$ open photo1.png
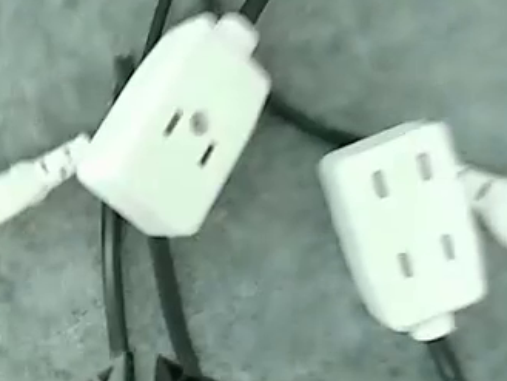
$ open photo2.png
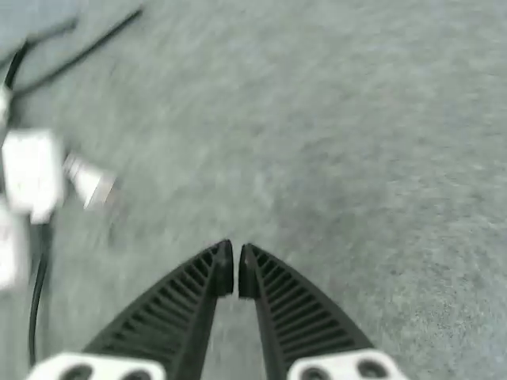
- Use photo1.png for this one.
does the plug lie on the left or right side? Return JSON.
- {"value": "left"}
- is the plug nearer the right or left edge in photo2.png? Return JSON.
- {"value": "left"}
